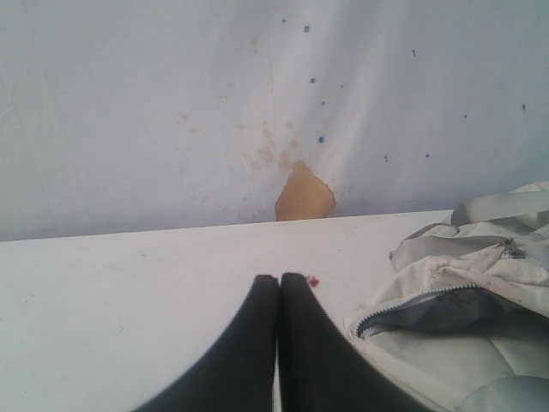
Compare the depth of the point at 57,302 and the point at 134,233; which is closer to the camera? Reply in plain English.
The point at 57,302 sits closer.
Which is closer to where the photo was taken from, the point at 539,325 or the point at 172,98? Reply in plain English.
Looks like the point at 539,325.
Depth estimate for the point at 208,178, please. Reply in plain English.
Somewhere near 81.3 cm.
quick check: the point at 473,334 or the point at 105,357 closer to cam? Reply in plain English.
The point at 473,334 is nearer the lens.
